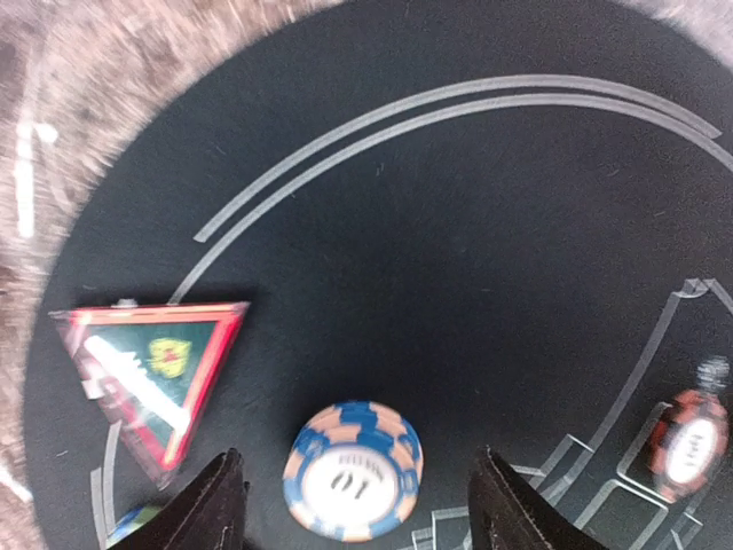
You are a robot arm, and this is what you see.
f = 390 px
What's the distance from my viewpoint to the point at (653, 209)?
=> 110 mm
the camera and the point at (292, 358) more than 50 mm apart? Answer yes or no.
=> yes
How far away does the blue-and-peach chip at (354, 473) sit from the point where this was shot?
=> 104 mm
